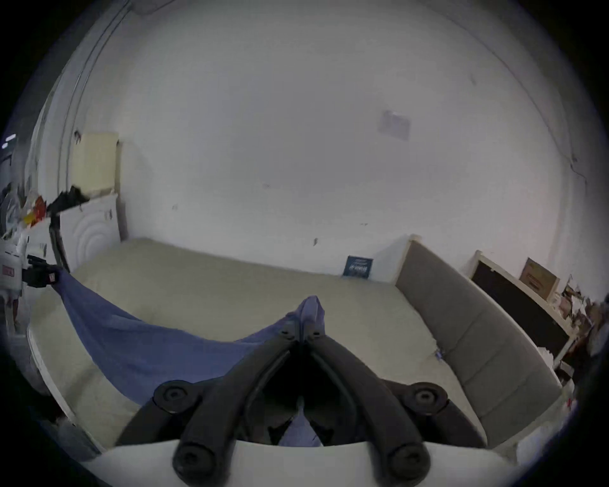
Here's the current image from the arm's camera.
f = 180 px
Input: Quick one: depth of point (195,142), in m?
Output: 0.884 m
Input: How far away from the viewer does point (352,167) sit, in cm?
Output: 93.3 cm
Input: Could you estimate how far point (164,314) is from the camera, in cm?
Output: 54.7 cm
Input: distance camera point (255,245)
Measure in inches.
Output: 42.8 in
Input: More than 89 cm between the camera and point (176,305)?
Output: No
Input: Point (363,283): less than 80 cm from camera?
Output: No
